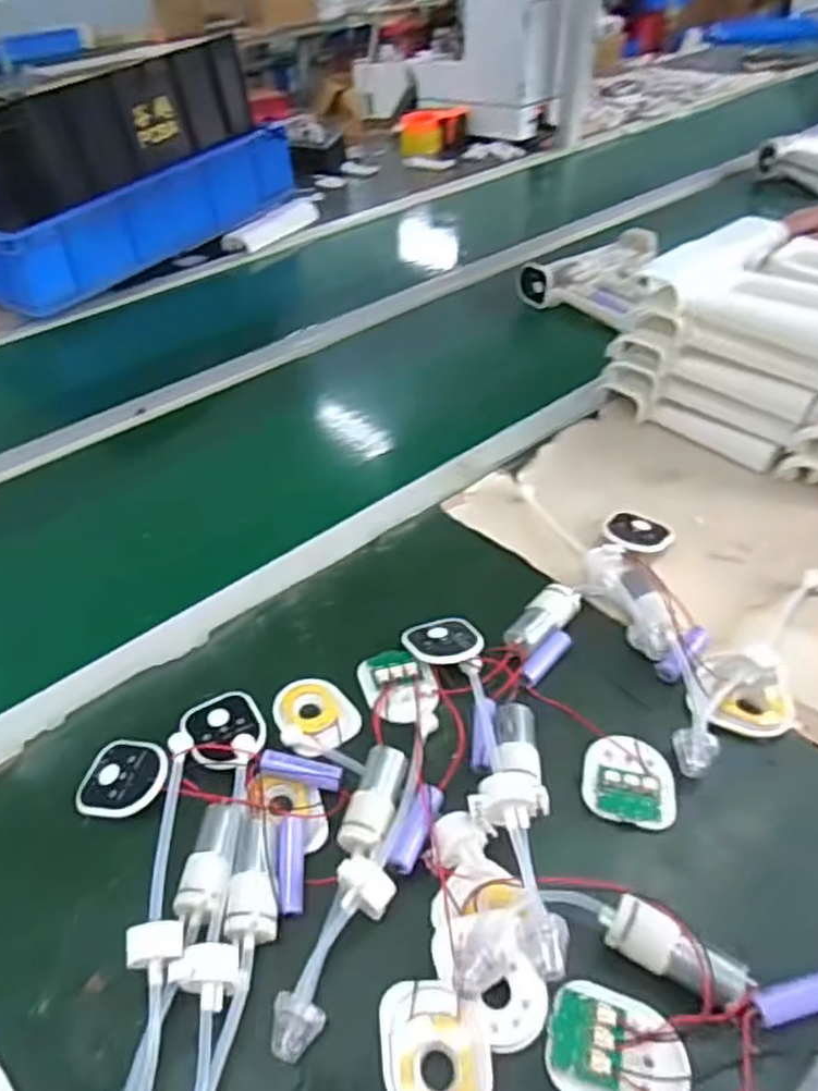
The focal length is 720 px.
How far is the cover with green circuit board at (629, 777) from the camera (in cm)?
43.0
